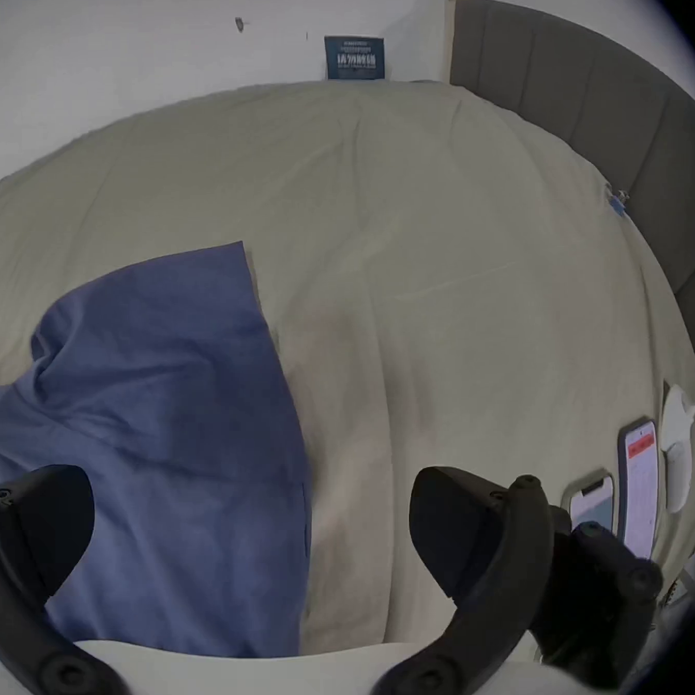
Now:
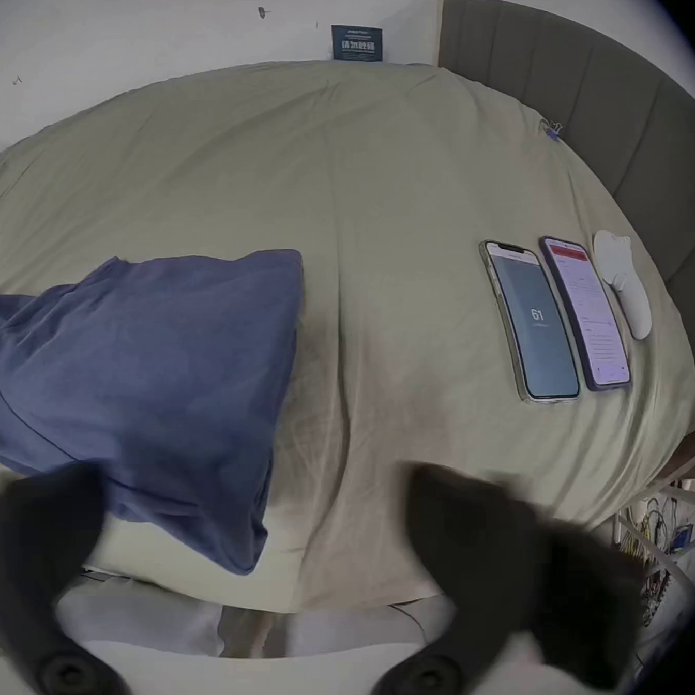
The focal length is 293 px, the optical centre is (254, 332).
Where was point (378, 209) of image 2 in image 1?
hidden
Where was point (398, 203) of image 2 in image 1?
[486, 461]
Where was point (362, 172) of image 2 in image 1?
[436, 388]
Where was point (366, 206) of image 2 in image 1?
hidden
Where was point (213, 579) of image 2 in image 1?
out of view
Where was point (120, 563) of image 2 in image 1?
out of view
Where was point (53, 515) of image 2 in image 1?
on the gripper
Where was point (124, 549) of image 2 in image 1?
out of view
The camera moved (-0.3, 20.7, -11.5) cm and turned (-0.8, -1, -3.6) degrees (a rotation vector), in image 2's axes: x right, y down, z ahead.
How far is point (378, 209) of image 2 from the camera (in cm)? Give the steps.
In image 1: hidden, so can't triangulate
Estimated depth: about 24.1 cm
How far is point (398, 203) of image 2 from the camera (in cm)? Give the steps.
In image 1: (486, 461)
Lens distortion: too large to triangulate
Estimated depth: about 24.2 cm
